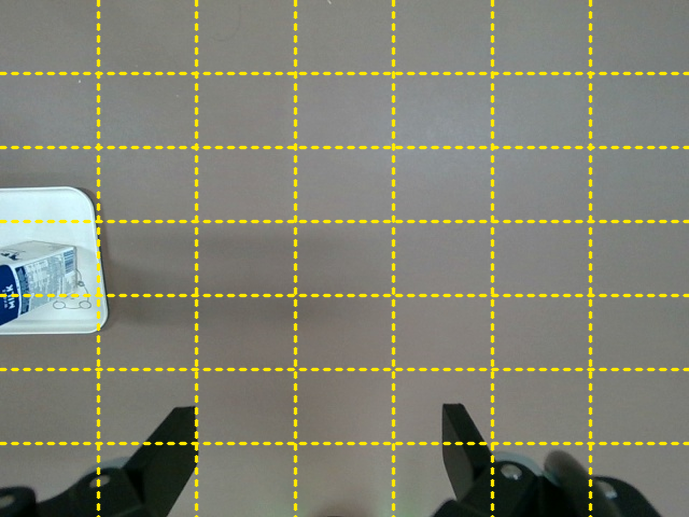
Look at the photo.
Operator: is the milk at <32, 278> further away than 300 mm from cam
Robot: Yes.
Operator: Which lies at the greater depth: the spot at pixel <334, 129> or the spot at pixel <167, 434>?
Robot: The spot at pixel <334, 129>.
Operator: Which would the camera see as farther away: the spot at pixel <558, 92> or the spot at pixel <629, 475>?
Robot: The spot at pixel <629, 475>.
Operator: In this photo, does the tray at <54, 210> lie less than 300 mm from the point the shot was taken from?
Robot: No.
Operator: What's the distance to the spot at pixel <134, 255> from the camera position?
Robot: 617 mm.
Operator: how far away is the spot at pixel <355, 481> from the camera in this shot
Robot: 676 mm.
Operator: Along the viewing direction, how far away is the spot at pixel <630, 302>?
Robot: 597 mm.
